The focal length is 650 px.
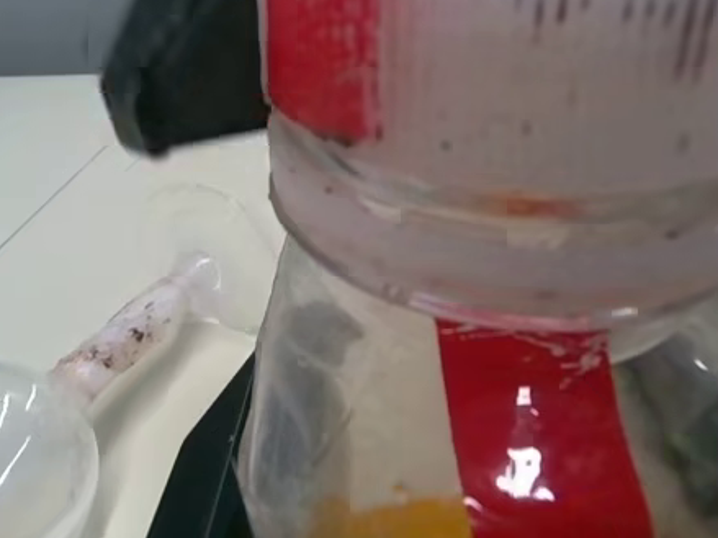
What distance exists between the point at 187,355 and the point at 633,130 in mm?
239

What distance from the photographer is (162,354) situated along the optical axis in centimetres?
27.7

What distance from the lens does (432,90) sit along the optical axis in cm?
6.1

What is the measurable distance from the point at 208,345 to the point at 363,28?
0.765 ft

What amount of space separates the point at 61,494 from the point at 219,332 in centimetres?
9.7

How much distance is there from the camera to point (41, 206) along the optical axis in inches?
16.10

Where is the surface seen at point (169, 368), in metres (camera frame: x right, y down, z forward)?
(-0.077, 0.041, 0.269)

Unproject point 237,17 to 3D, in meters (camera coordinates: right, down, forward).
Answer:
(-0.012, -0.024, 0.062)

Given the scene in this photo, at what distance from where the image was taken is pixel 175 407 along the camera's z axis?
0.829ft

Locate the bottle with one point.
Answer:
(534,399)

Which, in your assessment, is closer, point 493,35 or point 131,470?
point 493,35

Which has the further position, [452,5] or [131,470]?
[131,470]

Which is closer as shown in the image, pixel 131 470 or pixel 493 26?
pixel 493 26

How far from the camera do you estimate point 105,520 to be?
0.216 metres

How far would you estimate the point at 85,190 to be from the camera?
0.420m

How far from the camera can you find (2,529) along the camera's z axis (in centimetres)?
18.8

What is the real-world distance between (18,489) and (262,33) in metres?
0.177

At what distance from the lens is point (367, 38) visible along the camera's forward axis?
0.060 metres
